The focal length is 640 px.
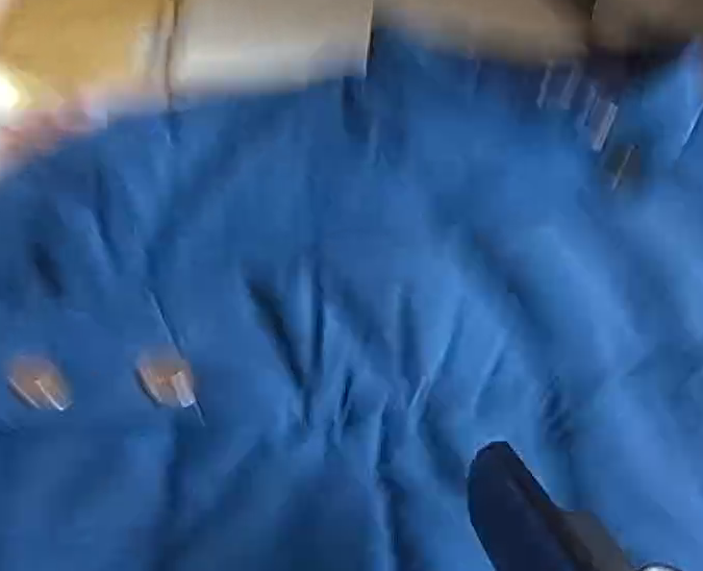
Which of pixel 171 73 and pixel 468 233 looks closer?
pixel 468 233

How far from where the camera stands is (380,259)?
22.2cm

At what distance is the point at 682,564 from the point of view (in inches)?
6.25

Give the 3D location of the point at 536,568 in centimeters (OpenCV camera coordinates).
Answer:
(3.1, 4.4, 9.2)

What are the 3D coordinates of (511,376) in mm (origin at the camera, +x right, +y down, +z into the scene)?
(51, 28, 198)

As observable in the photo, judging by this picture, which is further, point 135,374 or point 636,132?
point 636,132

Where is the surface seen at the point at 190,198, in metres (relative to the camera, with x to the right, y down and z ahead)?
(-0.059, -0.032, 0.231)

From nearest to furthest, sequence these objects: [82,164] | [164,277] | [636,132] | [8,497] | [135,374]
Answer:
[8,497]
[135,374]
[164,277]
[82,164]
[636,132]

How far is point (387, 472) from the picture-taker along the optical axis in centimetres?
17.4

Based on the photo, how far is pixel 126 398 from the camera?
0.18 metres

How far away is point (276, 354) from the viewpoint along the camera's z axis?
196 millimetres

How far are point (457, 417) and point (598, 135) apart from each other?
16.0 cm

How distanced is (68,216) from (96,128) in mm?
63

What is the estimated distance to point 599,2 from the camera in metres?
0.78

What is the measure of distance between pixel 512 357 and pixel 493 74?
16.2cm

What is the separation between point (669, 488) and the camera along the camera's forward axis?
175mm

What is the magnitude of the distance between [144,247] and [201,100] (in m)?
0.10

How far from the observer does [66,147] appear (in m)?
0.25

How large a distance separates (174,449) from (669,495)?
0.491ft

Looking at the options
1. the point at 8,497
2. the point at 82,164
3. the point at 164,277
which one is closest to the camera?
the point at 8,497

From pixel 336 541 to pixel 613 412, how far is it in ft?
0.32

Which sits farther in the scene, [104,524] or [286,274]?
[286,274]

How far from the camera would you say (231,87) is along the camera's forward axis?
0.30 m
